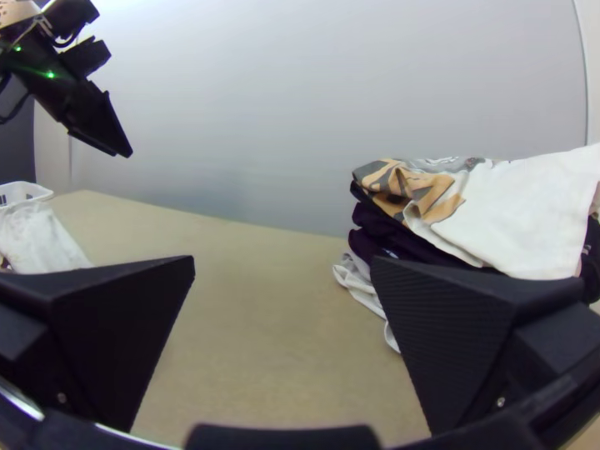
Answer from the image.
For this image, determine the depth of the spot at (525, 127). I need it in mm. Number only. 501
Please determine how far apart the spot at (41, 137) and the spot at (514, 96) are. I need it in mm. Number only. 2042
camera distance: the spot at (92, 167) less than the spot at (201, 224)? no
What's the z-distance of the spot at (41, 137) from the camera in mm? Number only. 1043
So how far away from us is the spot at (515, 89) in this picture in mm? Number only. 483
